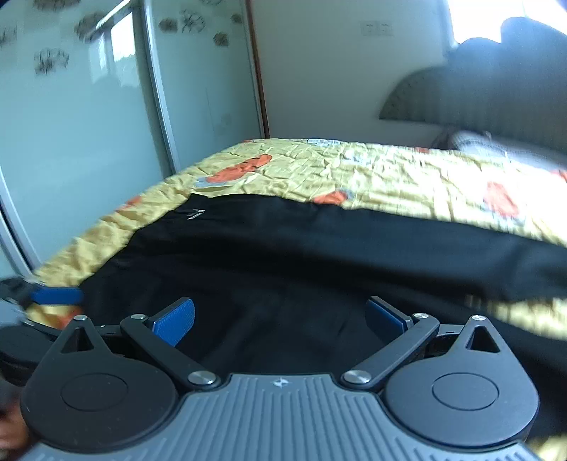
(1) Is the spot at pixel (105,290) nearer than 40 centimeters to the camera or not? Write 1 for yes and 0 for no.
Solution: 1
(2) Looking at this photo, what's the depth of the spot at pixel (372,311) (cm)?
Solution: 12 centimeters.
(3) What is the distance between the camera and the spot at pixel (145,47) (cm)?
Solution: 77 centimeters.
